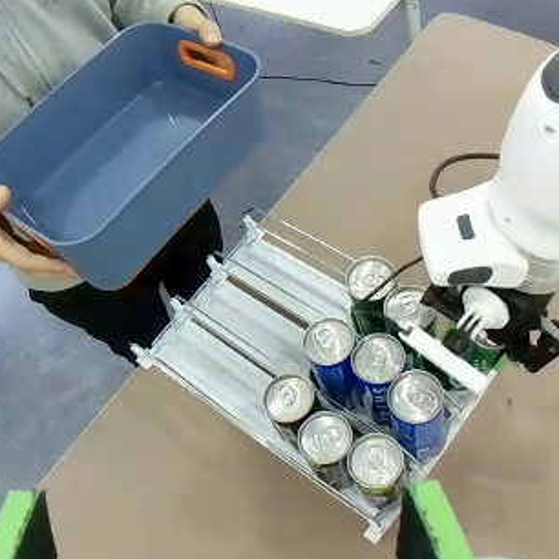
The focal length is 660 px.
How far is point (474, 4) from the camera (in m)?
2.31
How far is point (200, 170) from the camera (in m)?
0.63
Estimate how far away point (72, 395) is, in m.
1.92
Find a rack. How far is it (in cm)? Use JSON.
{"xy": [231, 338], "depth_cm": 82.0}
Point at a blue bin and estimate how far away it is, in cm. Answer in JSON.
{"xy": [121, 152], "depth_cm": 74.8}
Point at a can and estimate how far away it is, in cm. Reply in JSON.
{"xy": [324, 435], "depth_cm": 60.1}
